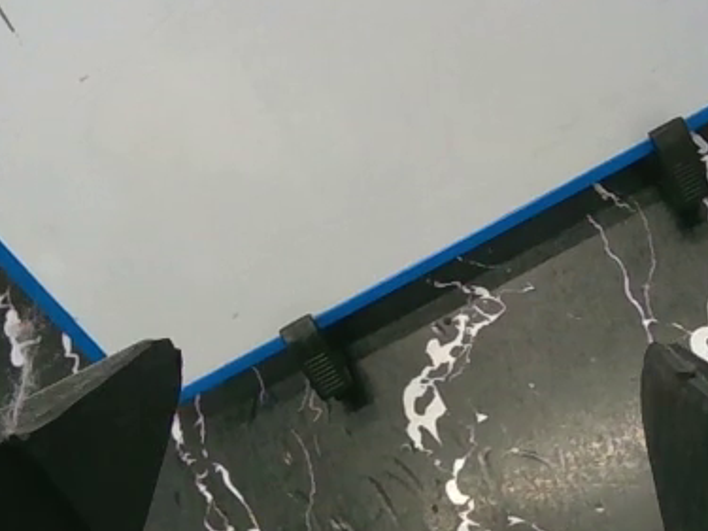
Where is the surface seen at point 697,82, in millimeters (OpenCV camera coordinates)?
(120, -64, 274)

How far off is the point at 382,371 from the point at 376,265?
0.046 meters

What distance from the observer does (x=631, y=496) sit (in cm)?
27.4

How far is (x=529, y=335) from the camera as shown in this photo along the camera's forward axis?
305 mm

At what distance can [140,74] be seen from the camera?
0.258 meters

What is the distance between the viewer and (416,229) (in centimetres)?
29.6

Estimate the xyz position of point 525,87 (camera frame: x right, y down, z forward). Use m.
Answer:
(0.058, -0.060, 0.271)

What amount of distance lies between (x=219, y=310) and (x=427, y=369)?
8.1 centimetres

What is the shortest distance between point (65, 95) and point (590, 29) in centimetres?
16.7

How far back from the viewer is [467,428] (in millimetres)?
302

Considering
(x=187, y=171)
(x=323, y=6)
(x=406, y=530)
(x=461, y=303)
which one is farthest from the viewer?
(x=461, y=303)

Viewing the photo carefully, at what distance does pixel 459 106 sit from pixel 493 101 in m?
0.012

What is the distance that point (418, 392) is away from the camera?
1.026 feet

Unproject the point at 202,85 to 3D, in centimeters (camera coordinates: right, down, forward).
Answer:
(-4.6, -5.6, 26.1)

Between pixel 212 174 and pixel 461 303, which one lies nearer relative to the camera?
pixel 212 174

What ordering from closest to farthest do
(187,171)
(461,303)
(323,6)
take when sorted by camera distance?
(323,6) < (187,171) < (461,303)

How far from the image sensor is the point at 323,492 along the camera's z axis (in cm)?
31.3

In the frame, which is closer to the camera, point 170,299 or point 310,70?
point 310,70

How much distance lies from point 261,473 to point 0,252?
0.124 meters

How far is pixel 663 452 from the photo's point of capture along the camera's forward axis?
12.9 cm

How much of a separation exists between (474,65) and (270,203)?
8.3 centimetres

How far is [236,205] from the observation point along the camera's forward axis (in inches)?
11.14

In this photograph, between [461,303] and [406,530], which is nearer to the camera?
[406,530]
